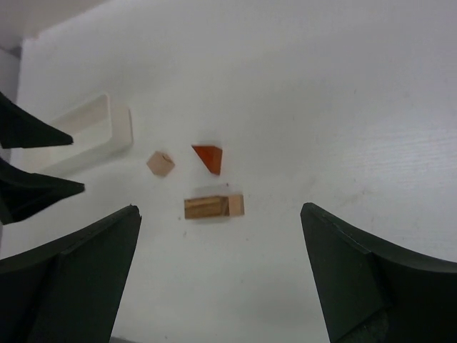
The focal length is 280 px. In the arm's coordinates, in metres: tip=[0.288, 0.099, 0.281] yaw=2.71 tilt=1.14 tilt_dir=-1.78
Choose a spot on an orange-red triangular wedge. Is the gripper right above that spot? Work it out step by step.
Orange-red triangular wedge: at (210, 153)
Going straight down, the gripper lands at: (312, 224)
Gap right in the picture ≈ -0.135 m
Gap up in the picture ≈ 0.109 m
Picture right, in the arm's axes = (cos(yaw), sin(yaw)) = (cos(2.71), sin(2.71)) = (-0.908, 0.418)
Picture up, in the arm's axes = (-sin(yaw), cos(yaw)) = (-0.418, -0.908)
Move = gap right × picture right + gap up × picture up = -0.135 × (-0.908, 0.418) + 0.109 × (-0.418, -0.908) = (0.077, -0.155) m
Target = tip + move = (0.288, 0.099) + (0.077, -0.155) = (0.365, -0.056) m
Length of the move = √(0.077² + (-0.155)²) = 0.173 m
Lined up (within 0.02 m)? 0.173 ≥ 0.02, so no
